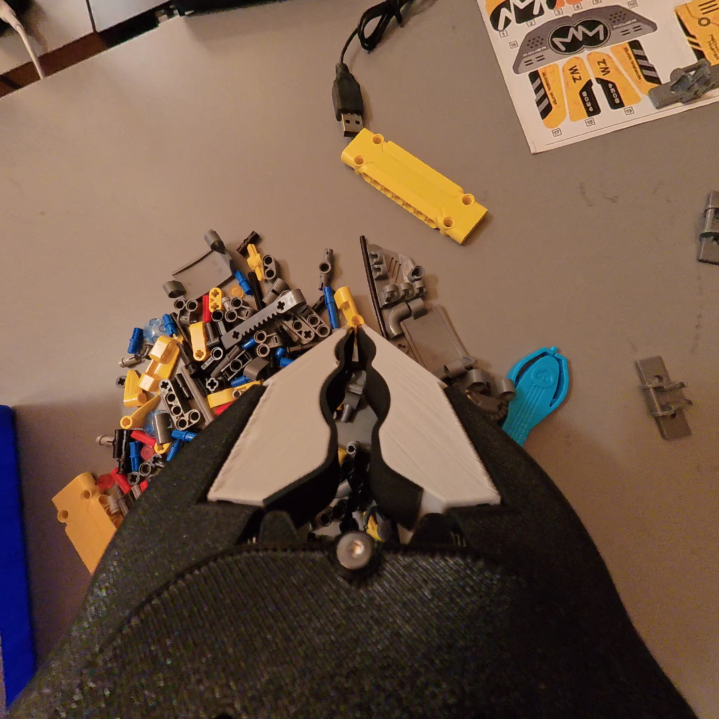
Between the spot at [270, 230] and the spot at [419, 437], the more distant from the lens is the spot at [270, 230].
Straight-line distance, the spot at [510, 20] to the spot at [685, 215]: 155mm.
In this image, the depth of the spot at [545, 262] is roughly 162mm.
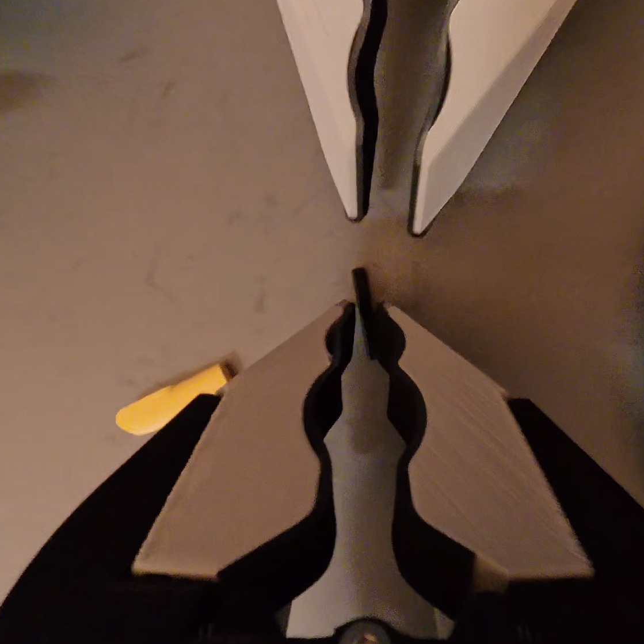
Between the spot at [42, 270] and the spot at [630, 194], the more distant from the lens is the spot at [42, 270].
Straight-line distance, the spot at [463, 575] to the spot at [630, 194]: 146mm.
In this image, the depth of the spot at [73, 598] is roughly 62mm.
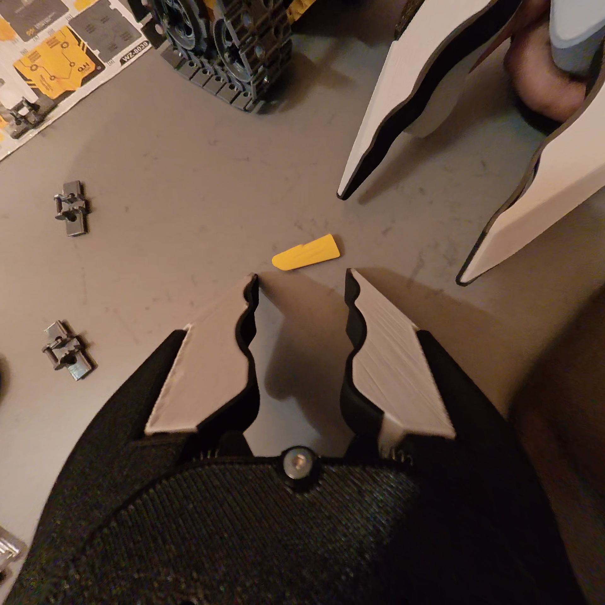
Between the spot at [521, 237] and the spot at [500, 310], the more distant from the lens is the spot at [500, 310].
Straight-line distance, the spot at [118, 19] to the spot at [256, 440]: 315mm.
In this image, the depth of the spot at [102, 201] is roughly 168mm.
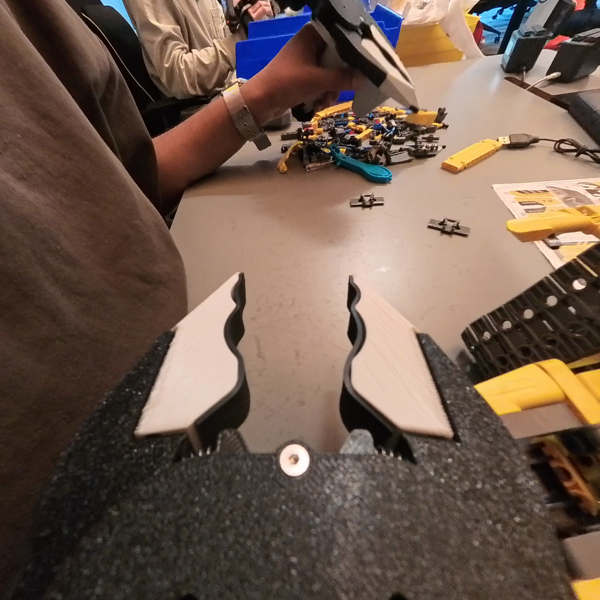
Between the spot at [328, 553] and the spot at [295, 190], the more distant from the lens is the spot at [295, 190].
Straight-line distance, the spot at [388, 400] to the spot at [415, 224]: 245mm.
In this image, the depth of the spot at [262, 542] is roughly 41mm.
